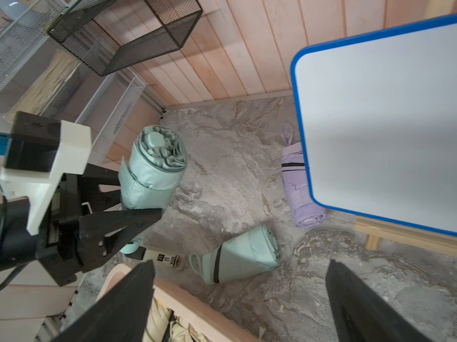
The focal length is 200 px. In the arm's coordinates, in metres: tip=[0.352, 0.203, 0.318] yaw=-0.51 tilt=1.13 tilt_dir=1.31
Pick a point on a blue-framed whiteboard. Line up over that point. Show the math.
Blue-framed whiteboard: at (421, 100)
Going straight down, the gripper lands at: (335, 297)
Gap right in the image: about 0.131 m
Gap up in the image: about 0.127 m
Image right, in the arm's axes = (cos(yaw), sin(yaw)) = (cos(-0.51), sin(-0.51)) = (0.873, -0.488)
Image up, in the arm's axes = (-sin(yaw), cos(yaw)) = (0.488, 0.873)
Move = gap right * image right + gap up * image up = 0.131 * (0.873, -0.488) + 0.127 * (0.488, 0.873) = (0.176, 0.047) m
New position = tip + move = (0.352, 0.203) + (0.176, 0.047) = (0.528, 0.250) m
Distance to move = sqrt(0.176^2 + 0.047^2) = 0.182 m
Lined up already (within 0.02 m)? 0.182 >= 0.02, so no
